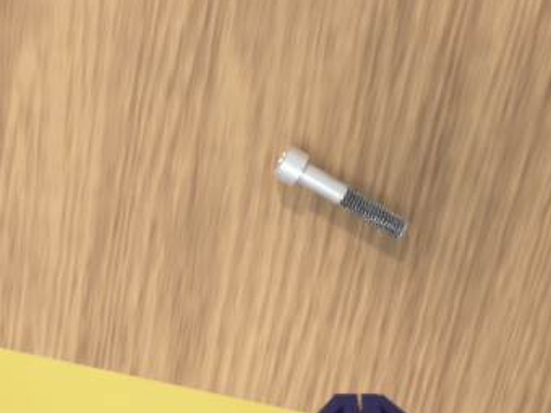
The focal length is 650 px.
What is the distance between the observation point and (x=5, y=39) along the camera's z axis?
0.223 metres

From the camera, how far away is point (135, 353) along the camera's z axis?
0.844 ft

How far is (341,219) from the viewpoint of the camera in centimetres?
23.3

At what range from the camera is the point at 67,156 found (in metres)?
0.234

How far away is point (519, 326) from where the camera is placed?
0.789ft

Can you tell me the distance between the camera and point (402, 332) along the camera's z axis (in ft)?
0.804

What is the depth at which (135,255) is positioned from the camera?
0.244 metres
